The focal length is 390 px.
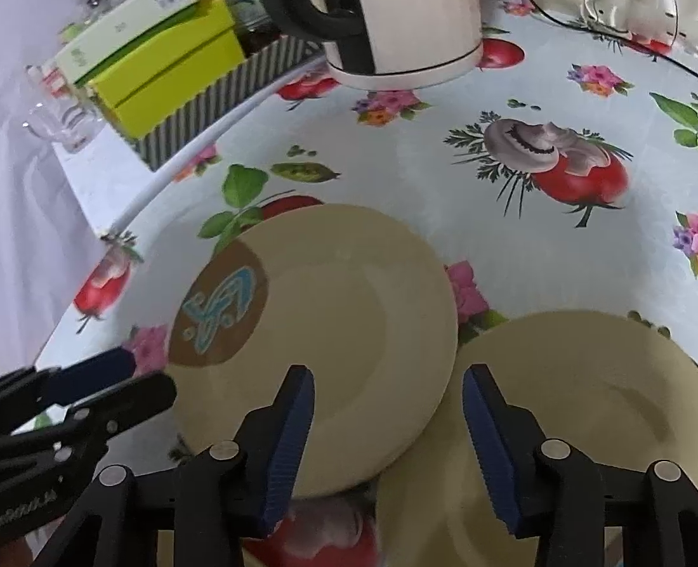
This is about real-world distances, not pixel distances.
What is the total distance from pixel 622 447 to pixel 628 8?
412 mm

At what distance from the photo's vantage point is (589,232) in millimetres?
179

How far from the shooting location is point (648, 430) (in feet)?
0.382

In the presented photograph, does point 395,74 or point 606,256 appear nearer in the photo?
point 606,256

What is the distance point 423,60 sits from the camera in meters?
0.262

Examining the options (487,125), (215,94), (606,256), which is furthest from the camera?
(215,94)

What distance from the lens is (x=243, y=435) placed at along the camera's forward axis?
0.276 feet

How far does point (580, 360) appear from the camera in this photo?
139 millimetres

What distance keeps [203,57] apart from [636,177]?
384 mm

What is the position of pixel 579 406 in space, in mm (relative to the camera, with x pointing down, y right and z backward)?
(52, 93, -134)

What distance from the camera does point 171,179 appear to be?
0.322 metres

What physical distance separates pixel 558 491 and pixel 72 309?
33.7 cm

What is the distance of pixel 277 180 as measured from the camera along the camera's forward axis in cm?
26.2

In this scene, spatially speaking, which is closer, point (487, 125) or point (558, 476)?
point (558, 476)

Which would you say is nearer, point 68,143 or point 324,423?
point 324,423

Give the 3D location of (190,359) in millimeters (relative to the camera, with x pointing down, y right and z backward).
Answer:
(40, -84, -191)

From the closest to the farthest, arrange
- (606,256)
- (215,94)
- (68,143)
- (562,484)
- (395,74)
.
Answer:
(562,484)
(606,256)
(395,74)
(215,94)
(68,143)

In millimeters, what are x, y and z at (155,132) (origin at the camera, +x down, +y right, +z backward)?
(-134, -178, -303)

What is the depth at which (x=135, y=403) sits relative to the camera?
5.67 inches

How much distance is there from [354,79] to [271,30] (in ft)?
0.489

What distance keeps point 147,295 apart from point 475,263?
21.2cm

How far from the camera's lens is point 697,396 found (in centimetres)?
10.8

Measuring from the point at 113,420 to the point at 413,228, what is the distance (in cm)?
17.7
